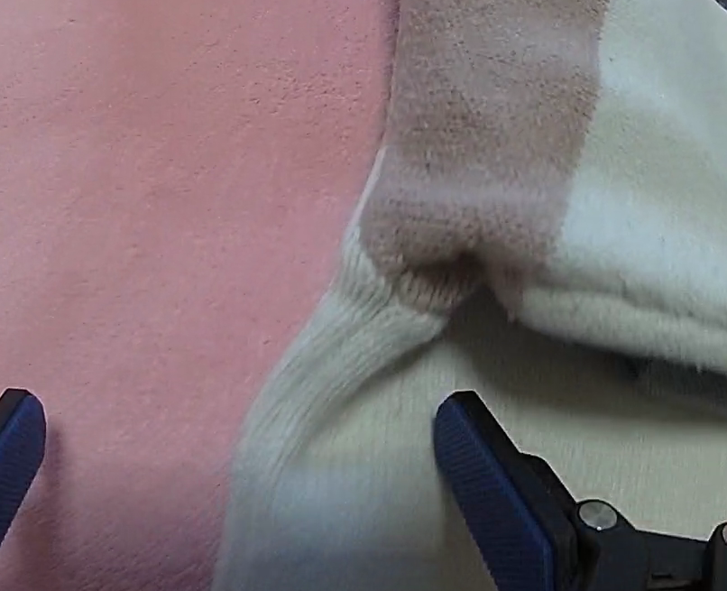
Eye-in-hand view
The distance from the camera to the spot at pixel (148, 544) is 11 cm.
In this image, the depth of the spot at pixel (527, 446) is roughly 13 cm.
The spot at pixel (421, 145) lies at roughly 12 cm from the camera.
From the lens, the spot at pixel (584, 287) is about 11 cm away.
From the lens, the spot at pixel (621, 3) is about 13 cm away.
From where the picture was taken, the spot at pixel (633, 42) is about 13 cm away.
